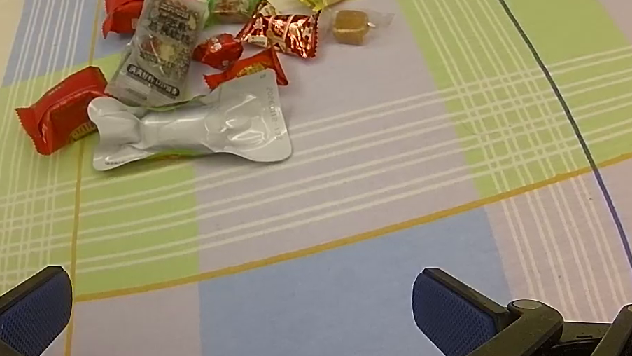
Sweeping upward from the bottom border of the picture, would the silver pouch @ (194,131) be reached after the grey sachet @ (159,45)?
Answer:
no
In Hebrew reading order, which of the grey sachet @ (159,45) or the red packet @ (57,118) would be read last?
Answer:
the red packet
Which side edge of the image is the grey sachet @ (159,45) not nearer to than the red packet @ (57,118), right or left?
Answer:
left
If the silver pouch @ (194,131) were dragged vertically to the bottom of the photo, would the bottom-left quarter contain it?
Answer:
yes
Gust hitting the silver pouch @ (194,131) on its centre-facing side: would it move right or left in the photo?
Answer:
left
